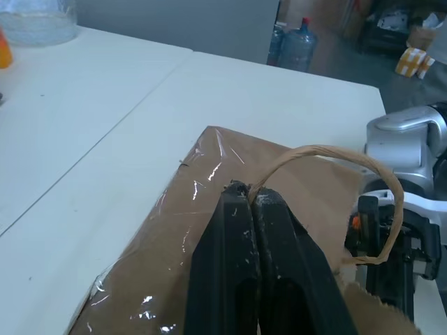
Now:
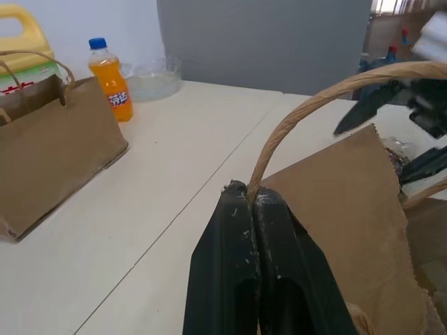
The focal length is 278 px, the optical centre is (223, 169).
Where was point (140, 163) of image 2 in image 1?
[18, 118]
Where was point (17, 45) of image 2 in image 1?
out of view
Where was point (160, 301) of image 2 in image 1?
[31, 270]
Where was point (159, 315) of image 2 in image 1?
[29, 285]
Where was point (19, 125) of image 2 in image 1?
out of view
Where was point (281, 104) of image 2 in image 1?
[190, 62]
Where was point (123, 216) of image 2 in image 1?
out of view
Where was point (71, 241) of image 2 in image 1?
out of view
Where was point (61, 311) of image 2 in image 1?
out of view
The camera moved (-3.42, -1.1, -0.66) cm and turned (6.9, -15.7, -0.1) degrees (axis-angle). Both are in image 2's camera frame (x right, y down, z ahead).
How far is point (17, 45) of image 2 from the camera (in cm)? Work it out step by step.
In image 1: out of view, so can't triangulate
Depth ≈ 39.3 cm
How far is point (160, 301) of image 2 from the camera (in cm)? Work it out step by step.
In image 1: (31, 270)
Lens distortion: small
Without the rotation = (31, 270) rotated by (-6.9, 15.7, 0.1) degrees = (121, 293)
Shift in x = 121 - 160 = -39 px
Pixels from centre = 121 - 223 = -102 px
Depth = (focal length * move right - pixels from centre * move ahead) / shift = (278 * (-3.42) - (-102) * (-0.66)) / (-39) = (-950.76 - 67.32) / (-39) = -1018.08 / (-39) = 26.1 cm
